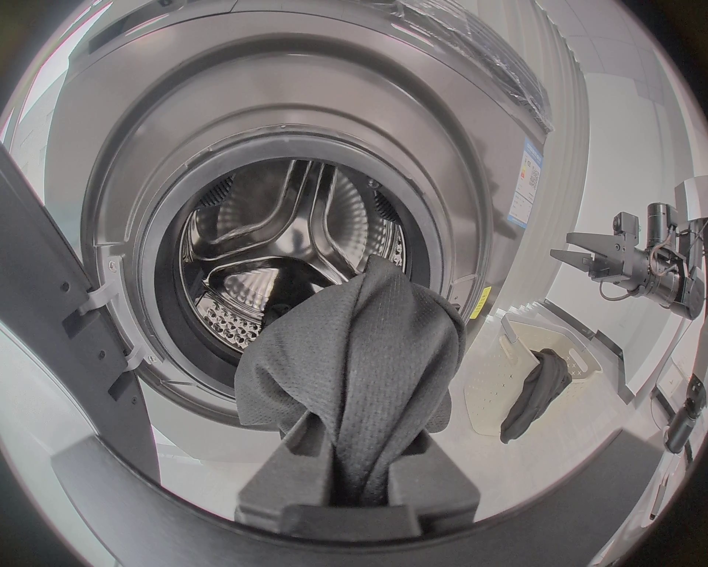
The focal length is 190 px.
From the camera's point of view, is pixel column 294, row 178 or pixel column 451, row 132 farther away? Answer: pixel column 294, row 178
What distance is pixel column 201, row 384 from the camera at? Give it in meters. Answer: 0.179
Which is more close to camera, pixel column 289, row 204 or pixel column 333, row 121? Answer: pixel column 333, row 121
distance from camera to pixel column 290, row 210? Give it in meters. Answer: 0.381
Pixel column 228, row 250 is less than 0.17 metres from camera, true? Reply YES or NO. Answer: NO
